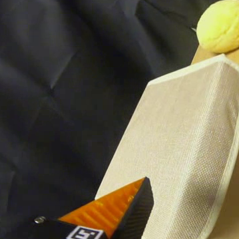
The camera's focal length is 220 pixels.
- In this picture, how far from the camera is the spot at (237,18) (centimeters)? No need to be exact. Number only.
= 40
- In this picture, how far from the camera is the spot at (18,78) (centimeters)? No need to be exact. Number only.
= 75
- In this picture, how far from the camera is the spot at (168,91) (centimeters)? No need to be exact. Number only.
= 30
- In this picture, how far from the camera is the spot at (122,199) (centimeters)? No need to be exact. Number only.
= 13
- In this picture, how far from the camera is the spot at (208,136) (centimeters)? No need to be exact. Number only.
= 20
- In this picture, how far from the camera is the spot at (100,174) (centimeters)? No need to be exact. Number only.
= 82
